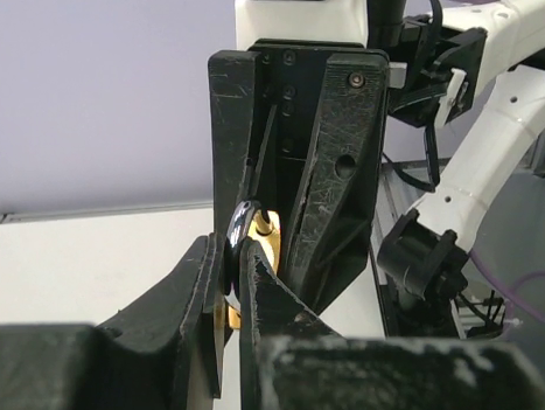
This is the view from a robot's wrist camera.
The surface at (270, 43) vs the surface at (372, 334), which is nearer the lens? -> the surface at (270, 43)
If you stretched a string from the surface at (357, 75) straight to the surface at (372, 334), how long would it be? -> 45.7 centimetres
Give the depth of the surface at (316, 155) relative to the camera. -> 17.9 centimetres
For the surface at (530, 331) and the surface at (465, 5), how much farther from the camera is the first? -> 20.2 centimetres
Estimate the distance between the camera and the surface at (311, 171). -> 17.8 centimetres
How far away does the surface at (357, 75) sit from the point where this was shot? -> 17.2 centimetres
